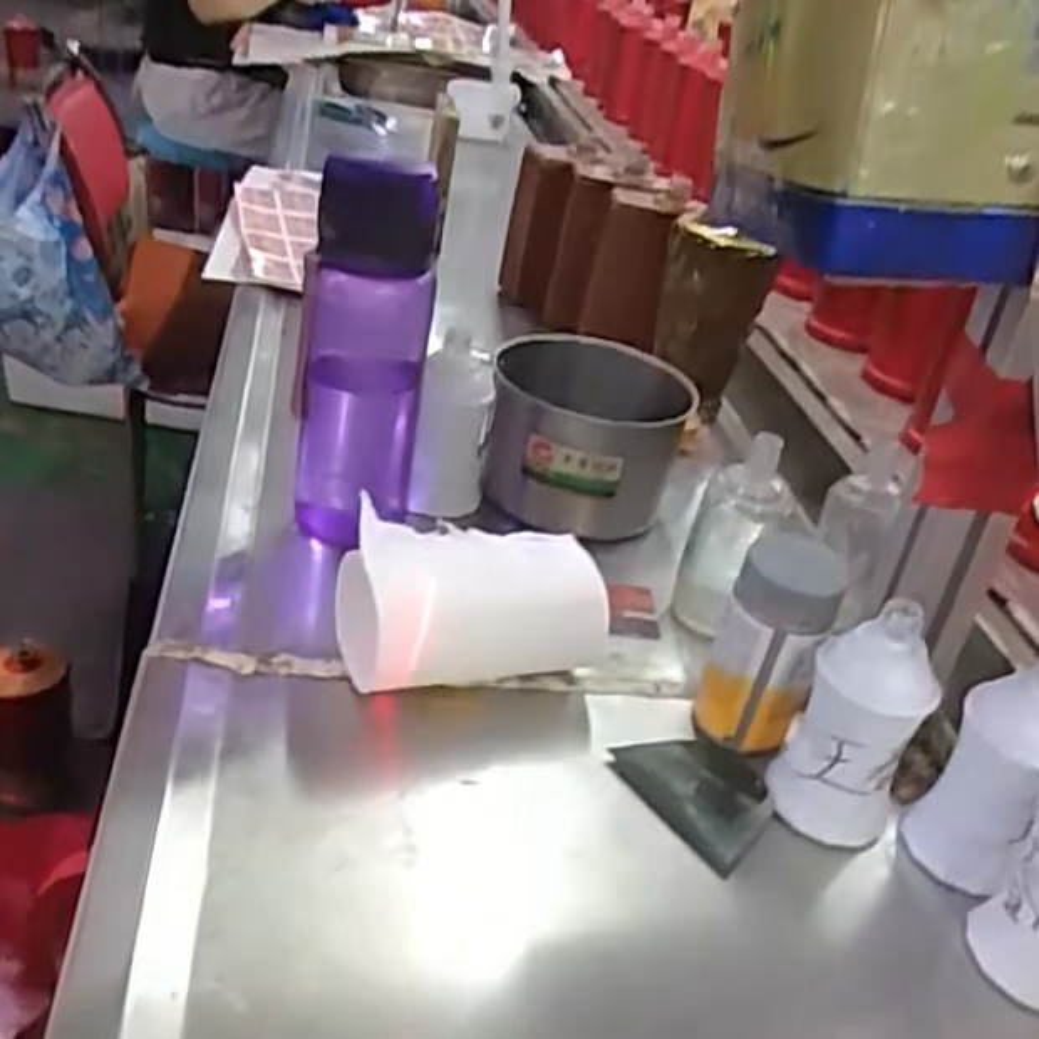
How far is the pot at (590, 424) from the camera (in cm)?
76.0
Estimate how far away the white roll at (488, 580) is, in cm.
59.5
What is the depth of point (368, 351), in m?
0.618
